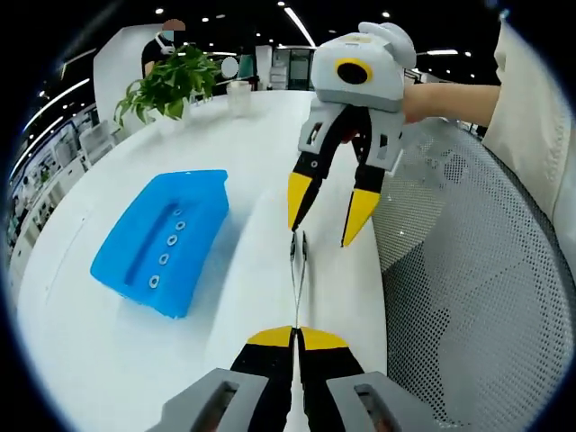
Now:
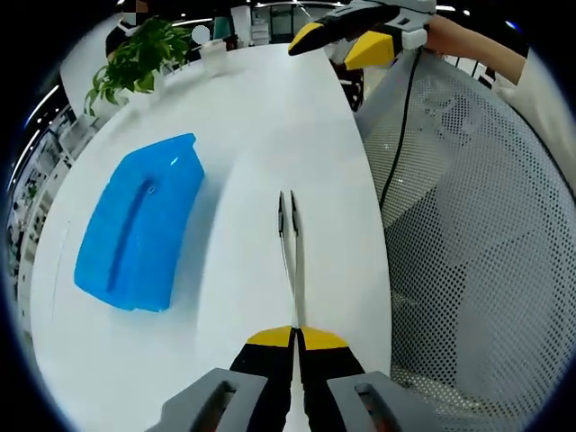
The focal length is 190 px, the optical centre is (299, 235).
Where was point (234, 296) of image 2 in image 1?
[249, 314]
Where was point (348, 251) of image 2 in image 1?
[350, 284]
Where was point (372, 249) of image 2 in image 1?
[370, 284]
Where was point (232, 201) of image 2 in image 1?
[253, 234]
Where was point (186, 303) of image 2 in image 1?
[202, 316]
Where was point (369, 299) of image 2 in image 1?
[366, 324]
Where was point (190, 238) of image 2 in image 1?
[212, 260]
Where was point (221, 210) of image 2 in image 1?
[243, 241]
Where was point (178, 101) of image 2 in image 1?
[203, 133]
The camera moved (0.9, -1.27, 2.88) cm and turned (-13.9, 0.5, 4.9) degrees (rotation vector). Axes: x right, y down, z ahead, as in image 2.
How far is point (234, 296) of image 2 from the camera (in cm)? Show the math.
Same point in image 1: (249, 314)
Lens distortion: too large to triangulate
Estimated depth ≈ 13.3 cm
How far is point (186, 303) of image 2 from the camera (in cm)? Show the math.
Same point in image 1: (202, 316)
Lens distortion: too large to triangulate
Estimated depth ≈ 12.9 cm
